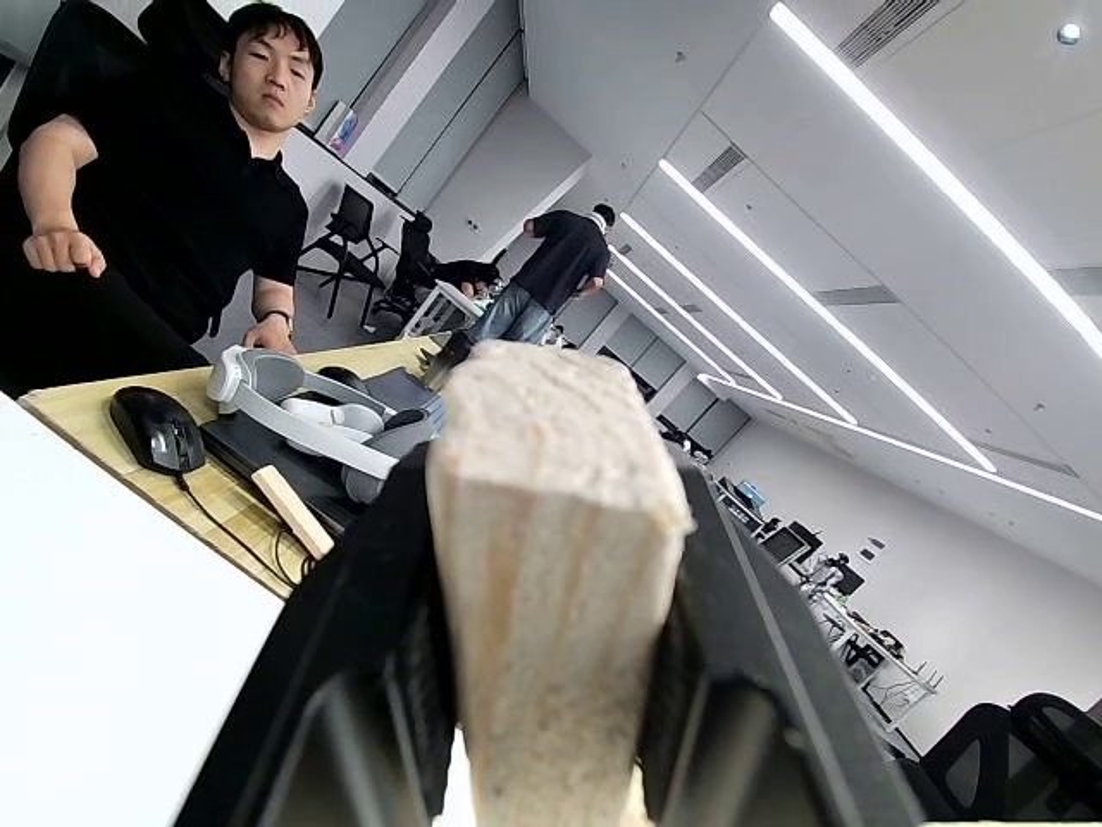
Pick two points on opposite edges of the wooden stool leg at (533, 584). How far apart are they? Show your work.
True span ≈ 2.6 cm
Endpoints: (441, 584), (674, 584)
Span in the image = 674 - 441 = 233 px
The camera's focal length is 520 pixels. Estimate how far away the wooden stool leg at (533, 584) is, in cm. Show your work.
Distance from the camera = focal length · true span / span in the image = 520 · 2.6 / 233 = 5.8 cm
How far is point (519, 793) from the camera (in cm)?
7.2
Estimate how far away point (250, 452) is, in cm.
55.7
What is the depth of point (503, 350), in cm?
7.8
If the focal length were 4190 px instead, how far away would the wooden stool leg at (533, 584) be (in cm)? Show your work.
Distance from the camera = focal length · true span / span in the image = 4190 · 2.6 / 233 = 46.8 cm
